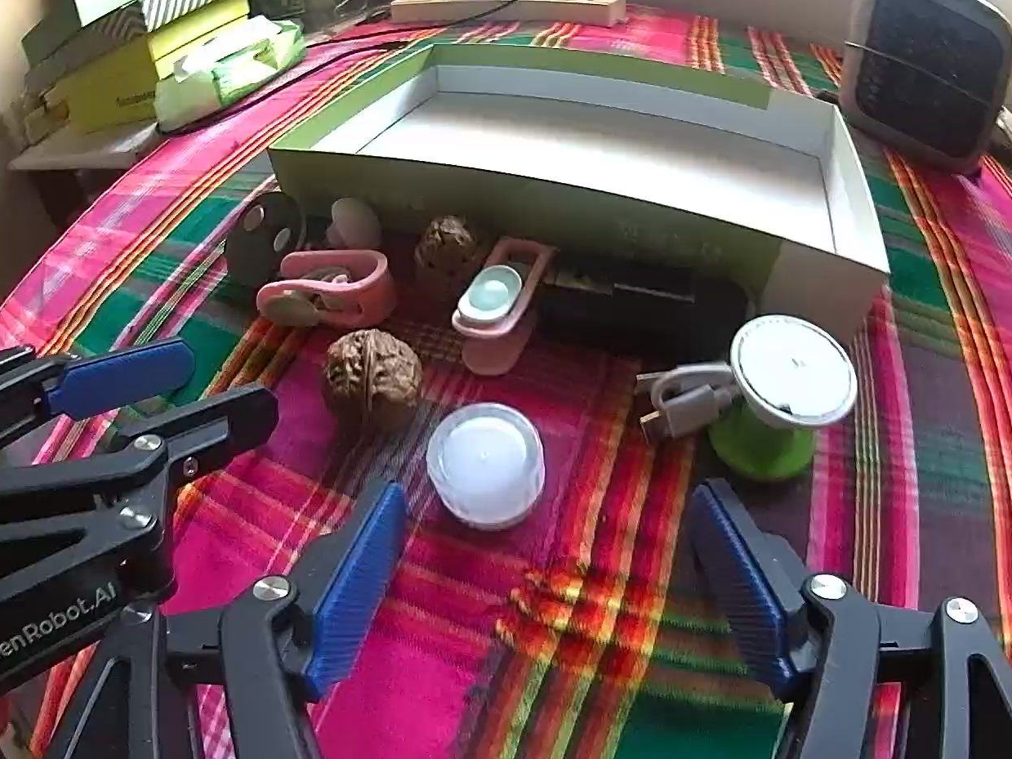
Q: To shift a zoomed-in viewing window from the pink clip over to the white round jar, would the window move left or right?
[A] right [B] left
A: [A]
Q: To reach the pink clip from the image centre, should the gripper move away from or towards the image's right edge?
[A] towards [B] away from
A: [B]
